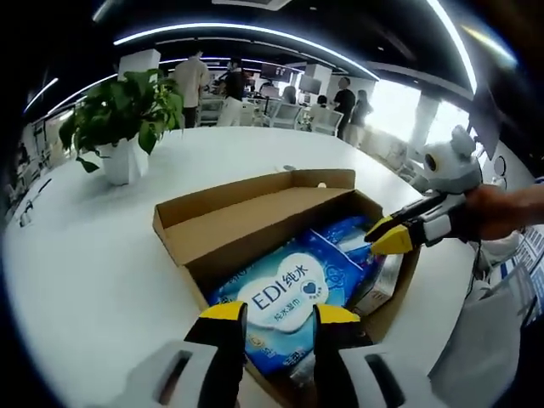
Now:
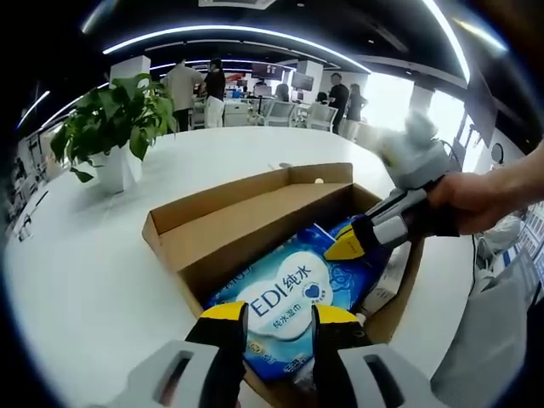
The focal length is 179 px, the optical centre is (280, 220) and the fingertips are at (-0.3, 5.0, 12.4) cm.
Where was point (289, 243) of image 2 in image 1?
[288, 244]
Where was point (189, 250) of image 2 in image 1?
[194, 244]
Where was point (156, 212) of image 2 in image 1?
[163, 207]
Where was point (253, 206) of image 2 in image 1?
[258, 205]
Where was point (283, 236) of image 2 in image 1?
[285, 236]
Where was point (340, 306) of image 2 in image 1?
[337, 304]
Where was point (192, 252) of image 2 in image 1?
[198, 247]
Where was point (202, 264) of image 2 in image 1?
[208, 258]
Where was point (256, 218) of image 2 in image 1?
[260, 217]
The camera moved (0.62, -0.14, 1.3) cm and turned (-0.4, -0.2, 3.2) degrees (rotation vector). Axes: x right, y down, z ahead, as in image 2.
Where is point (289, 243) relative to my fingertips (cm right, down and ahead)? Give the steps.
Match in image 1: (288, 244)
Lens distortion: small
With the camera's turn undone = (288, 244) rotated by (0.4, 0.2, -3.2) degrees = (290, 242)
Disparity in x = 290 - 289 = 1 px, too small to triangulate
Estimated depth ~ 20.9 cm
Right of the camera = (x - centre x) * depth / focal length = (289 - 280) * 20.9 / 179 = 1.1 cm
Down from the camera = (y - centre y) * depth / focal length = (243 - 220) * 20.9 / 179 = 2.7 cm
From the fingertips = (right, down, depth) - fingertips = (1.1, 2.7, 20.9) - (-0.3, 5.0, 12.4) = (1.4, -2.3, 8.5) cm
If I closed now, would that point be between the fingertips? no
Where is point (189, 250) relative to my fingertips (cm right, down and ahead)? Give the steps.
Match in image 1: (194, 244)
Lens distortion: too large to triangulate
Estimated depth ~ 15.3 cm
Right of the camera ~ -8.7 cm
Down from the camera ~ 2.8 cm
From the fingertips = (right, down, depth) - fingertips = (-8.7, 2.8, 15.3) - (-0.3, 5.0, 12.4) = (-8.4, -2.2, 2.9) cm
If I closed now, would that point be between the fingertips? no
